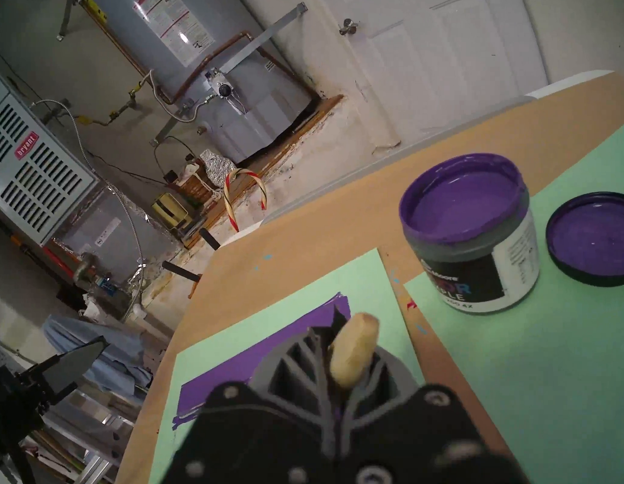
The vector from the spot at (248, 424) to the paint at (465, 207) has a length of 0.157m.
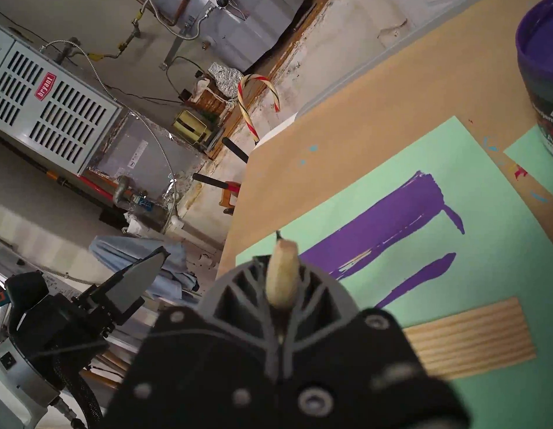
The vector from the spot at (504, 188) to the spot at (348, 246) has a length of 0.121m.
